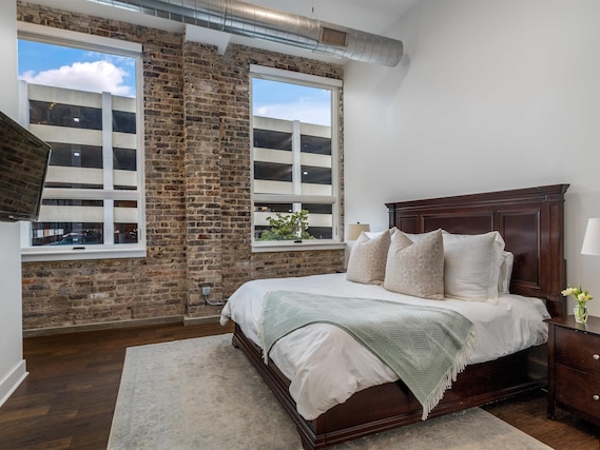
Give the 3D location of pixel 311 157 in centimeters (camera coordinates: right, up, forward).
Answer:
(18, 107, 539)

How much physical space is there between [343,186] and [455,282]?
10.0ft

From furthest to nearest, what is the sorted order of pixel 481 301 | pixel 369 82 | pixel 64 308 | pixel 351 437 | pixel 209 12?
pixel 369 82 → pixel 64 308 → pixel 209 12 → pixel 481 301 → pixel 351 437

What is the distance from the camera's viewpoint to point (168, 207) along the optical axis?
4.41 m

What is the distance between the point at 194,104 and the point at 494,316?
3.97 meters

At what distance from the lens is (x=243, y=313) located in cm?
299

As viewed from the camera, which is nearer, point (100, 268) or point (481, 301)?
point (481, 301)

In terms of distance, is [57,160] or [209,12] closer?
[209,12]

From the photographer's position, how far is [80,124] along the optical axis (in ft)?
13.3

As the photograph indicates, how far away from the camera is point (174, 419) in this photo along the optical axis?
2.16 metres

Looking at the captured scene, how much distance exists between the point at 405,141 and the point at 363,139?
0.91 m

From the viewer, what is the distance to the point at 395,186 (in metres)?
4.30

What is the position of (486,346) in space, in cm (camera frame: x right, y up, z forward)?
(122, -79, 225)

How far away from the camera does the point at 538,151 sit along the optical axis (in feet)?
9.12

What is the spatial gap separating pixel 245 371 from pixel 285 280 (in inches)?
35.1

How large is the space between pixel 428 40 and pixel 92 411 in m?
4.59

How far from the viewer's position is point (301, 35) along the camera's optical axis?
353cm

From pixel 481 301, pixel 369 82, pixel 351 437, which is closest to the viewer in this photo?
pixel 351 437

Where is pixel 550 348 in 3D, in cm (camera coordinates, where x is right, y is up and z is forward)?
(161, -79, 224)

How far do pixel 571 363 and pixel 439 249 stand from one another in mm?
1042

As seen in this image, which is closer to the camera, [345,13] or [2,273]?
[2,273]

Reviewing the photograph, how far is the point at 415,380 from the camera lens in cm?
194

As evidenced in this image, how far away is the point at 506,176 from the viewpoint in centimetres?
301
